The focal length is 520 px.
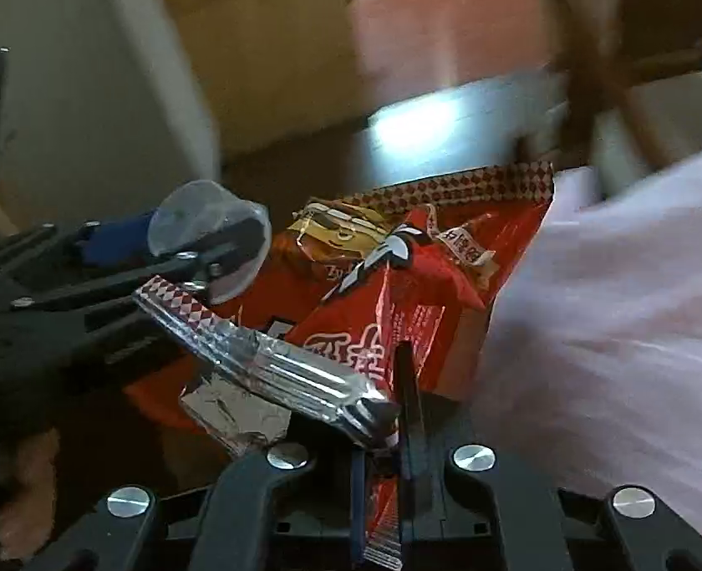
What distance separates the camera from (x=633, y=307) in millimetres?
180

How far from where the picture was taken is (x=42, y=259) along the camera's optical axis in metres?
0.194

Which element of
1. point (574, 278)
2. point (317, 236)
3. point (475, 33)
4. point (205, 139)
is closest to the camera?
point (317, 236)

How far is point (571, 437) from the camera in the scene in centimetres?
17.1

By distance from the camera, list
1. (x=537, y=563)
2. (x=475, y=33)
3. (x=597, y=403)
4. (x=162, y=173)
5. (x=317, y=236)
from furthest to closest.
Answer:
(x=475, y=33), (x=162, y=173), (x=597, y=403), (x=317, y=236), (x=537, y=563)

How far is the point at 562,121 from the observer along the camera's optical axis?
0.548 m

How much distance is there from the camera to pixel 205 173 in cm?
130.9

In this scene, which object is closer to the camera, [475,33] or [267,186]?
[267,186]

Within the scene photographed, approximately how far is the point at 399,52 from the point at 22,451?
210.8 centimetres

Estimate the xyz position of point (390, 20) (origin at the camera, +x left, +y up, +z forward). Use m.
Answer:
(-0.175, 1.222, 2.155)

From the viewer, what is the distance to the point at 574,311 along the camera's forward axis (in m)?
0.190

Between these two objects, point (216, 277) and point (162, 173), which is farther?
point (162, 173)

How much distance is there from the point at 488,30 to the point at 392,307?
2.229 m

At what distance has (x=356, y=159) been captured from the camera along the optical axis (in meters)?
1.482

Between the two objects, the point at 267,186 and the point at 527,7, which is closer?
the point at 267,186

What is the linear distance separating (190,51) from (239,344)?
58.34 inches

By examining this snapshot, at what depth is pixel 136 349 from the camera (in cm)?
14.4

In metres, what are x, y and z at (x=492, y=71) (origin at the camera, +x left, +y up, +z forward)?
(-0.532, 0.800, 1.766)

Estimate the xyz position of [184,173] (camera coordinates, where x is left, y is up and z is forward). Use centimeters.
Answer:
(42.2, 27.3, 122.5)

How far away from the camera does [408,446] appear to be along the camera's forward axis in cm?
8.6

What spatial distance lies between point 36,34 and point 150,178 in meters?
0.476

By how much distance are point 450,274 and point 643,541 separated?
0.081 metres

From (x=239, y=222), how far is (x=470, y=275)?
12.0 cm
